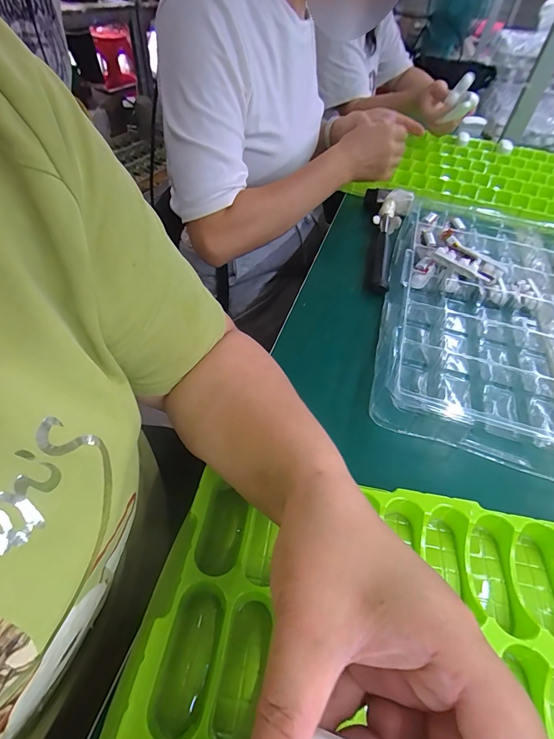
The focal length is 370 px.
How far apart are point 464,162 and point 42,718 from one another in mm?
977

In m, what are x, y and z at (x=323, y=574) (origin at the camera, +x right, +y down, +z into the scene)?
(0.019, 0.083, 0.148)

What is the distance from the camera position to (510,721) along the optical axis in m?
0.12

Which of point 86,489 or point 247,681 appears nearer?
point 86,489

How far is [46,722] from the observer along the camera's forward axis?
23.9 cm

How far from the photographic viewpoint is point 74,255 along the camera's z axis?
169 millimetres

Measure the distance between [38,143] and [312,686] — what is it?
0.23m

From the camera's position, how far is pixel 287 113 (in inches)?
21.75

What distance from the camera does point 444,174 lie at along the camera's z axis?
27.51 inches

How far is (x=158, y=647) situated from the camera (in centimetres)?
20.6

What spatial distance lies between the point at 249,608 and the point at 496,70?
1.48m

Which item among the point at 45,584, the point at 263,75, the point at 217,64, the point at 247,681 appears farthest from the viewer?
the point at 263,75

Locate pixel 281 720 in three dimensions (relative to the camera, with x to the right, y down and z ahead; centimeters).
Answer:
(0.2, 12.3, 12.9)

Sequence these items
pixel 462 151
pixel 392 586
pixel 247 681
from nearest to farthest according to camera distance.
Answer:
pixel 392 586
pixel 247 681
pixel 462 151

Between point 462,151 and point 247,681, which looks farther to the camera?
point 462,151

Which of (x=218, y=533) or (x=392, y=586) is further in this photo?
(x=218, y=533)

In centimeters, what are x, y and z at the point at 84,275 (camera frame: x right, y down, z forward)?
(-9.3, -4.5, 17.9)

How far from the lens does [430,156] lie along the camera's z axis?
72.7cm

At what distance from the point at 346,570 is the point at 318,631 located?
0.93 inches

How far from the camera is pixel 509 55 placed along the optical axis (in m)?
1.04

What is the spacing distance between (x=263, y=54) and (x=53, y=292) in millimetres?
496

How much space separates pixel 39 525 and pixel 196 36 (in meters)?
0.52

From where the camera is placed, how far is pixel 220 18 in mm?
415
